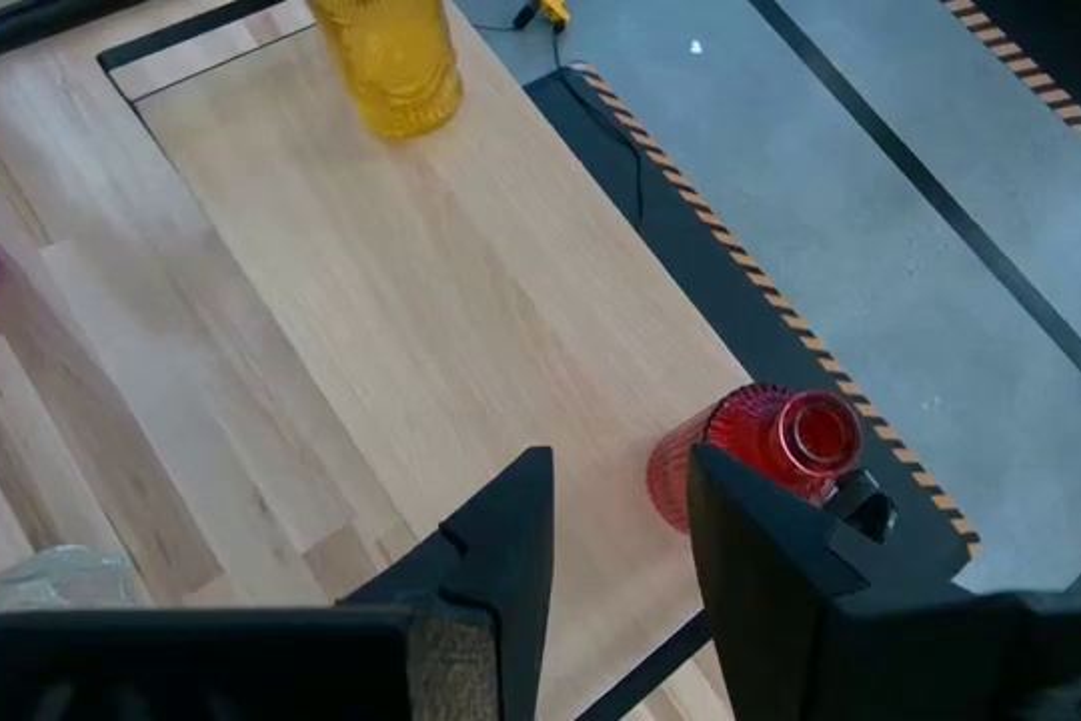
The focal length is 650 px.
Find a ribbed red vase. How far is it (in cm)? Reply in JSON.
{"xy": [787, 431], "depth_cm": 22.5}
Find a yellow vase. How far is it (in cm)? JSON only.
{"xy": [387, 33], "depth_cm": 32.0}
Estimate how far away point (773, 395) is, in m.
0.258
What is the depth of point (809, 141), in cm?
169.2
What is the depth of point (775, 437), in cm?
22.9
